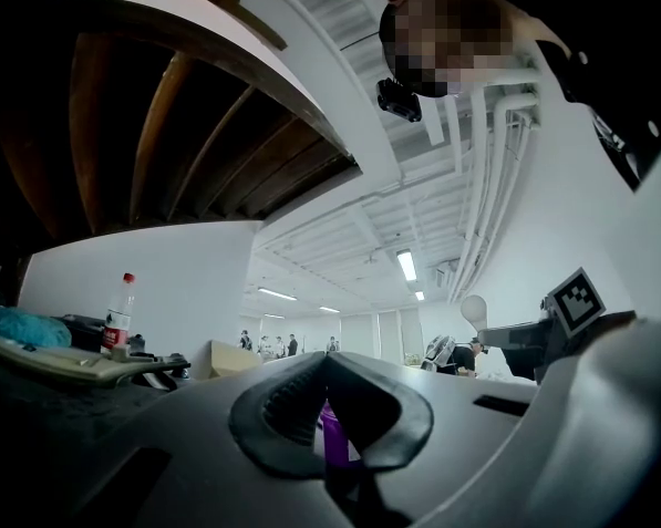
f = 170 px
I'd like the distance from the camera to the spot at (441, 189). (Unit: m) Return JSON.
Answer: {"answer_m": 1.54}
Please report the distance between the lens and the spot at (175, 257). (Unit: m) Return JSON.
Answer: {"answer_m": 1.00}
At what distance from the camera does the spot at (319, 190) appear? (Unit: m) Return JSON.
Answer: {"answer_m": 1.43}
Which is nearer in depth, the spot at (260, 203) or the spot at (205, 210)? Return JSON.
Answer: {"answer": "spot at (205, 210)"}
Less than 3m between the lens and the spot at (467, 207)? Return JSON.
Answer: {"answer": true}
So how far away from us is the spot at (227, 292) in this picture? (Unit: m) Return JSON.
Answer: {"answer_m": 1.39}
